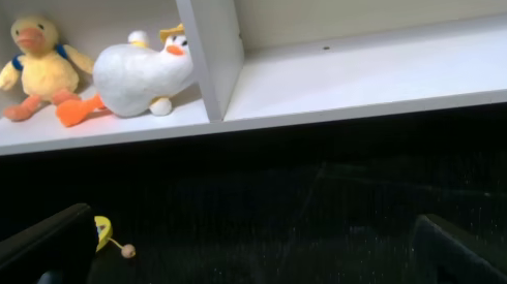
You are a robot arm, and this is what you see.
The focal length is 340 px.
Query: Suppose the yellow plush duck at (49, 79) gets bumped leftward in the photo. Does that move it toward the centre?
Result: No
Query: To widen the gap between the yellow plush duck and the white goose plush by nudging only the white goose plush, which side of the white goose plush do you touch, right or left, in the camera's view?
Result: Left
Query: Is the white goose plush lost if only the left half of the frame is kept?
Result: No
